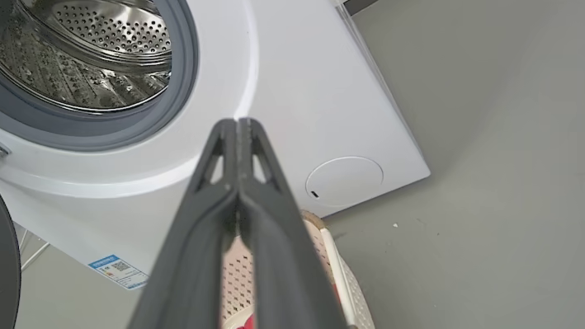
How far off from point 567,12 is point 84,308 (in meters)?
1.130

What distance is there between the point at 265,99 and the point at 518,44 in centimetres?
50.6

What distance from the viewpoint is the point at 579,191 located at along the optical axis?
0.569m

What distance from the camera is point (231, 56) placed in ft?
1.568

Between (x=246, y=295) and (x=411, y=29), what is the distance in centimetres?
65.3

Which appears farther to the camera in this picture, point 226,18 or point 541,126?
point 541,126

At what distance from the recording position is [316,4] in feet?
1.392

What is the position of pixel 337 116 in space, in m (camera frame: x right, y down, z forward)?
(0.056, -0.062, 0.541)

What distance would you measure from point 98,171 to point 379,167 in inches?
16.44

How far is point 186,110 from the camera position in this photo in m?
0.528

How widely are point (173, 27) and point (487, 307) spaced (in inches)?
19.59

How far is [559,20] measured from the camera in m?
0.733

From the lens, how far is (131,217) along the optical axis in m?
0.651

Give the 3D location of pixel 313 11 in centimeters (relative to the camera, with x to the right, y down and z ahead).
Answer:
(2.2, -16.2, 43.0)

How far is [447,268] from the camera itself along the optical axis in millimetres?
597

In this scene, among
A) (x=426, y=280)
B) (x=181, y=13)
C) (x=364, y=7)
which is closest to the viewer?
(x=181, y=13)

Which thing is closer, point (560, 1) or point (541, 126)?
point (541, 126)

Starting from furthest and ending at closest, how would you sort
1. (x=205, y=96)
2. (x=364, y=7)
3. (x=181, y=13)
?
(x=364, y=7) → (x=205, y=96) → (x=181, y=13)

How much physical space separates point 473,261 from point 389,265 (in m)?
0.110

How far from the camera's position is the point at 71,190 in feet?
1.989

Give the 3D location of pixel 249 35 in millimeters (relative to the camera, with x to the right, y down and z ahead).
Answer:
(-49, -148, 456)

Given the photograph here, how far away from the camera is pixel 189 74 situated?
1.603 feet
